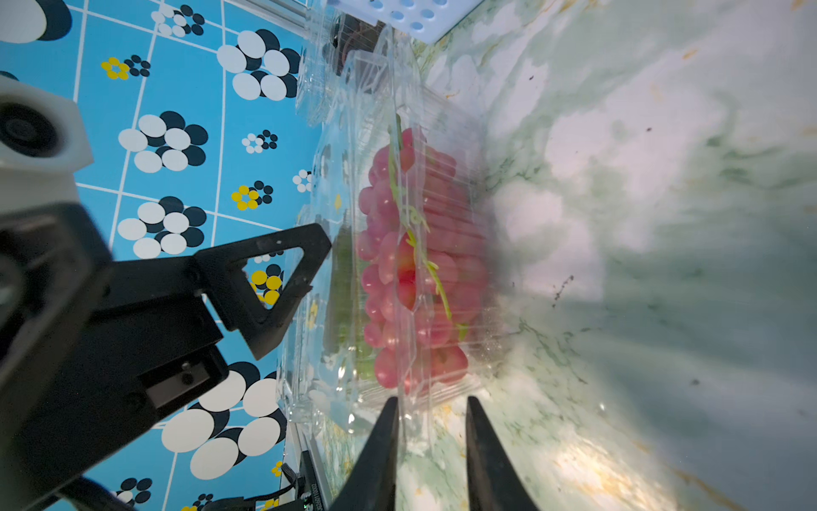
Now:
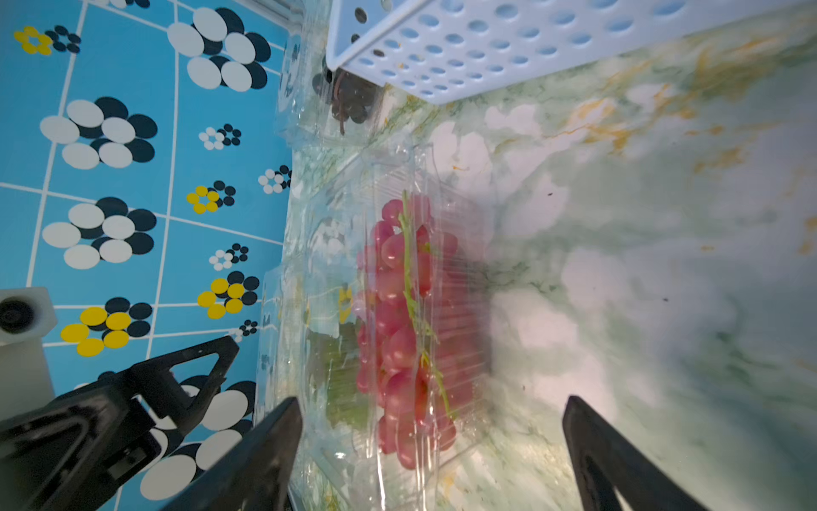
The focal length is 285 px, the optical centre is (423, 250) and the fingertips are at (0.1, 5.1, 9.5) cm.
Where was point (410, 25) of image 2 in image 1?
out of view
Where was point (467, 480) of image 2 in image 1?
[463, 404]
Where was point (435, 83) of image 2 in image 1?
[420, 9]
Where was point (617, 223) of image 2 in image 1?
[595, 74]
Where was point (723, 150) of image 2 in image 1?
out of view
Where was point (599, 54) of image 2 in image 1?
out of view
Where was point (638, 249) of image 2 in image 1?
[618, 91]
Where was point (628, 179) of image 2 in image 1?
[605, 26]
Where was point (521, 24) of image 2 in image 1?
out of view
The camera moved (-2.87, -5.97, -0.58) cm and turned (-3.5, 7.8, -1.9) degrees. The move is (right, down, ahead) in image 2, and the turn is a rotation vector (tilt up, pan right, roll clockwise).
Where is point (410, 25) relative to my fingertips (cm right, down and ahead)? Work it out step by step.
In image 1: out of view, so can't triangulate
Depth ≈ 12.4 cm
Right of the camera ≈ -0.6 cm
Down from the camera ≈ -9.1 cm
From the fingertips = (right, down, depth) − fingertips = (-0.6, -9.1, 12.4) − (0.1, 5.1, 9.5) = (-0.7, -14.2, 2.9) cm
Between the fingers? no
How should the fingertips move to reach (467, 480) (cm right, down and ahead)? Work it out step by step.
In image 1: (463, 404)
Lens distortion: small
With the camera's turn undone = (463, 404) rotated by (3.5, -7.8, 1.9) degrees = (419, 382)
Parallax in y = 382 − 480 = -98 px
Pixels from centre = 382 − 250 = 132 px
Depth = (focal length × move down − pixels from centre × move ahead) ÷ parallax = (285 × (-5.97) − 132 × (-0.58)) ÷ (-98) = (-1701.45 − (-76.56)) ÷ (-98) = -1624.89 ÷ (-98) = 16.6 cm
Right of the camera ≈ 2.5 cm
Down from the camera ≈ 12.6 cm
From the fingertips = (right, down, depth) − fingertips = (2.5, 12.6, 16.6) − (0.1, 5.1, 9.5) = (2.4, 7.5, 7.1) cm
Between the fingers? no
